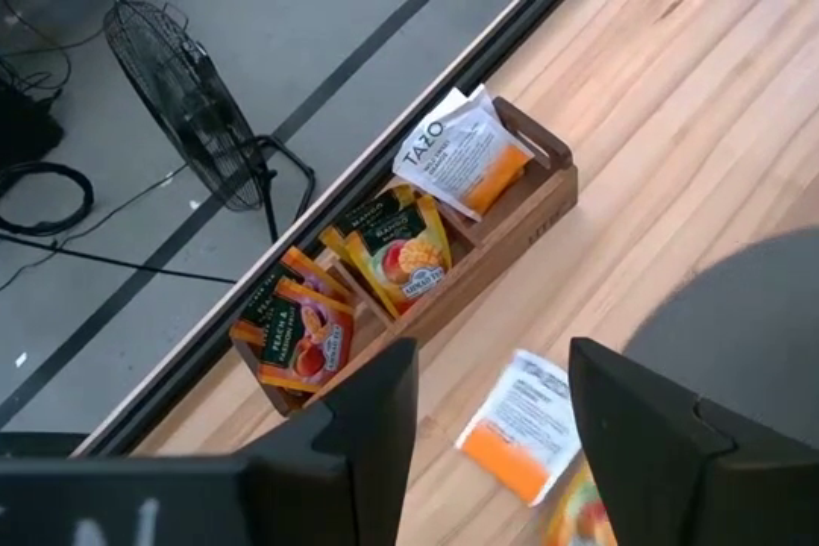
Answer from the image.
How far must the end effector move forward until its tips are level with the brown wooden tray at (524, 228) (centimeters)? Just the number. 22.3
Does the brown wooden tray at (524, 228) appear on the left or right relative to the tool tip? right
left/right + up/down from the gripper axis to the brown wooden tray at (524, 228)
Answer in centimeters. 3.7 to the right, 2.6 down
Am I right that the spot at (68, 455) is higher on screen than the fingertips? no
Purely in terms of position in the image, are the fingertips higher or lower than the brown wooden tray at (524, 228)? lower
